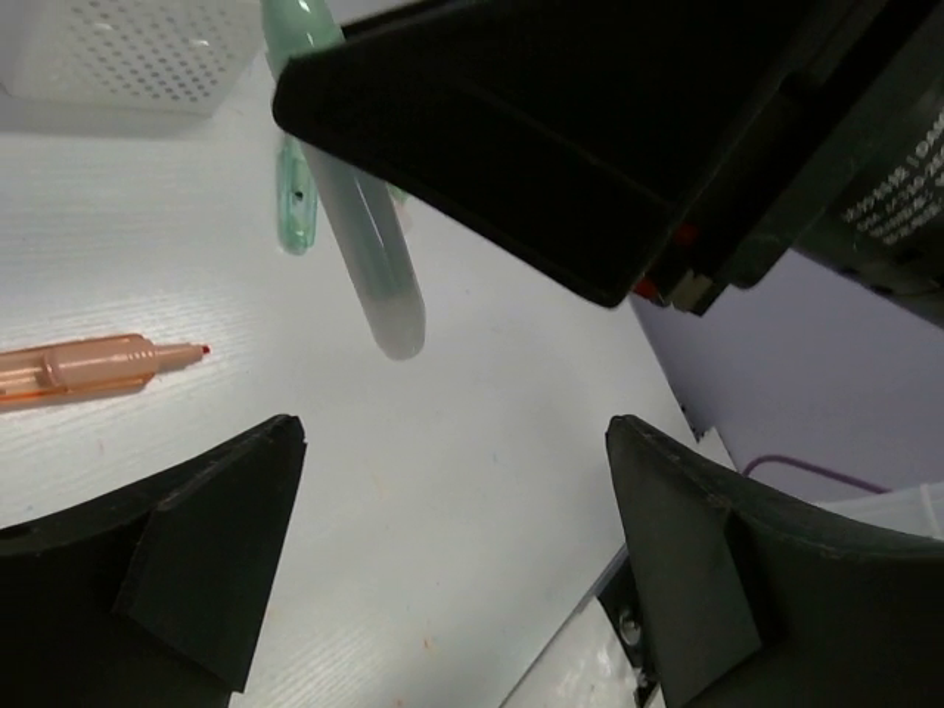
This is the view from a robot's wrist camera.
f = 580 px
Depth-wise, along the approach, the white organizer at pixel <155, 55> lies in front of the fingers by 25 cm.
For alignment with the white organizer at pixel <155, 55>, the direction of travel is left.
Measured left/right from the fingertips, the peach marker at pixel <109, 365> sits 17 cm left.
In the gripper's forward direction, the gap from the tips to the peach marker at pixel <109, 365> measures 9 cm.
